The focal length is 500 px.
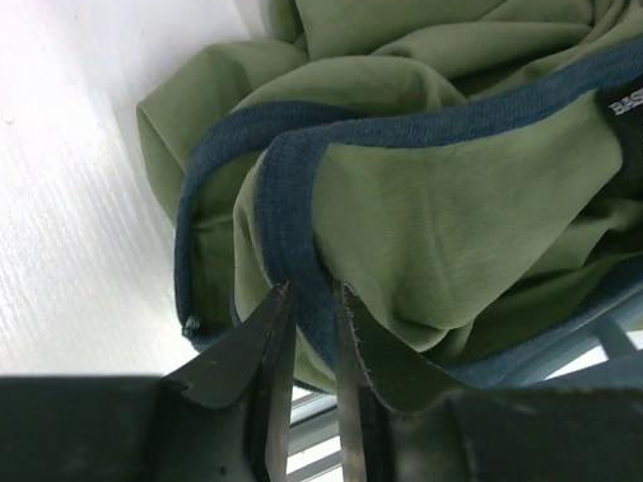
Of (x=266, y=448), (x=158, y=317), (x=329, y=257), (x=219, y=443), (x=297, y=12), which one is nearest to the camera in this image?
(x=219, y=443)

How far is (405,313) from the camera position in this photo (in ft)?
0.565

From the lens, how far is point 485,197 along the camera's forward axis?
16.0 cm

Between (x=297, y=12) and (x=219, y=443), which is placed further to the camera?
(x=297, y=12)

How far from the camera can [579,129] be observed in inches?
6.19

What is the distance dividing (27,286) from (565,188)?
20.8cm

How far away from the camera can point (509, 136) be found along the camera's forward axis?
0.510 ft

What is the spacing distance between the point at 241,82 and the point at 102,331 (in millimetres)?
124

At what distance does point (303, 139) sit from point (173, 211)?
7.8 cm

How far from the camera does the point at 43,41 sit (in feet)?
0.602

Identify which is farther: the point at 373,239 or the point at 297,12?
the point at 297,12

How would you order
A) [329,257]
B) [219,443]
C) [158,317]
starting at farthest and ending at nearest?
[158,317] → [329,257] → [219,443]

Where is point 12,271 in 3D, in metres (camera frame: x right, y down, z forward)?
(-0.127, 0.013, 0.199)

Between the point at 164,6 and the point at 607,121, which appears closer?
the point at 607,121

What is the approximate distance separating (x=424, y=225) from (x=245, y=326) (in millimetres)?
79

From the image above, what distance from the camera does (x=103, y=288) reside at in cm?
21.2

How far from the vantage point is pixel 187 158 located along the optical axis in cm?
18.4

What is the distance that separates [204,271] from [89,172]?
6.5cm

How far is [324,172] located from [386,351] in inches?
2.95

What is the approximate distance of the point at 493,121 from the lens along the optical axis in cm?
15.4

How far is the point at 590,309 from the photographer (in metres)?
0.189

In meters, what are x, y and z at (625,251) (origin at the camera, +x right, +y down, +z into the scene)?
(0.122, 0.004, 0.201)

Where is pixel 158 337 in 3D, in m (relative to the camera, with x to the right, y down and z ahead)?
(-0.074, 0.044, 0.225)
